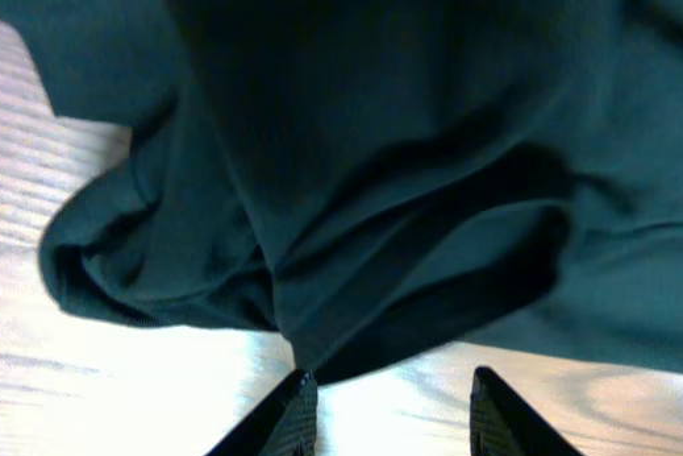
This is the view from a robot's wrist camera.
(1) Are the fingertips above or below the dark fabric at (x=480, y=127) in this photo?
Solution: Below.
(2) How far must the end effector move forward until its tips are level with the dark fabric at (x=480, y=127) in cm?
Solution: Around 6.8 cm.
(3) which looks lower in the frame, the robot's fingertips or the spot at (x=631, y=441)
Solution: The spot at (x=631, y=441).
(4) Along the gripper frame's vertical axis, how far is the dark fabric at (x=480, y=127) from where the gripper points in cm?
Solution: Up: 4.4 cm.
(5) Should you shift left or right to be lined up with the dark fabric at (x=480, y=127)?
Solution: Right.
